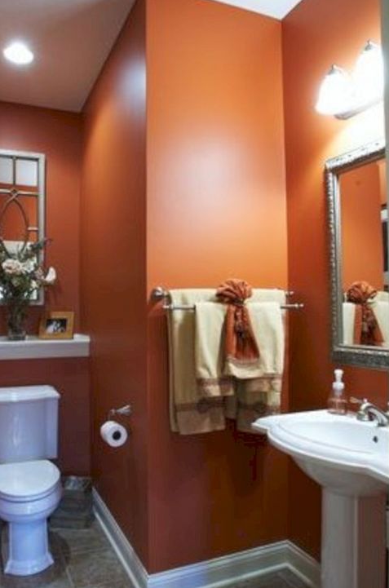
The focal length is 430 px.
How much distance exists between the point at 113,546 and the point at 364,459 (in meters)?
1.62

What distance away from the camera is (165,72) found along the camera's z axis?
1.87 meters

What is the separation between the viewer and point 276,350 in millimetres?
1835

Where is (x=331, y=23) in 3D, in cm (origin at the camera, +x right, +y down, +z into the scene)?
(57, -114, 190)

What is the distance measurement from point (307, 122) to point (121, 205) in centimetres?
96

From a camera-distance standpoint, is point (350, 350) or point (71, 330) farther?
point (71, 330)

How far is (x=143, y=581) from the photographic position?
71.2 inches

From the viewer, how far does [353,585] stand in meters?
1.40

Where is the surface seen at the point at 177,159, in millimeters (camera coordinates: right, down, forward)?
(-78, -581, 1881)

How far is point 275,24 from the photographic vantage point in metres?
2.20

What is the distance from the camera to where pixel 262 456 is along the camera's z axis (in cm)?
205

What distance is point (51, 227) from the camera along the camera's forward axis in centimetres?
299

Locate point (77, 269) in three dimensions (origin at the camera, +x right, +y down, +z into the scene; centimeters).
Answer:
(-85, -17, 306)

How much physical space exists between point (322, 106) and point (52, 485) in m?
2.08

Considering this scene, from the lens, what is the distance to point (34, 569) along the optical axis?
2.00 m

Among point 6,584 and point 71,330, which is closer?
point 6,584

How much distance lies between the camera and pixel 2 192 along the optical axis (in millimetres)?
2849

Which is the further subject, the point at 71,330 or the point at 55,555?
the point at 71,330

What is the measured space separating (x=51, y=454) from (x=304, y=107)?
2304 millimetres

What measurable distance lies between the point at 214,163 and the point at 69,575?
2059 millimetres

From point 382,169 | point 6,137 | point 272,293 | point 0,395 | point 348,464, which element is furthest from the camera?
point 6,137

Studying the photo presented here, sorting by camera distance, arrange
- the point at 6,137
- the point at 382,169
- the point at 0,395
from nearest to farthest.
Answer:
the point at 382,169 < the point at 0,395 < the point at 6,137

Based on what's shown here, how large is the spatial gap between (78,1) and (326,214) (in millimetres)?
1492
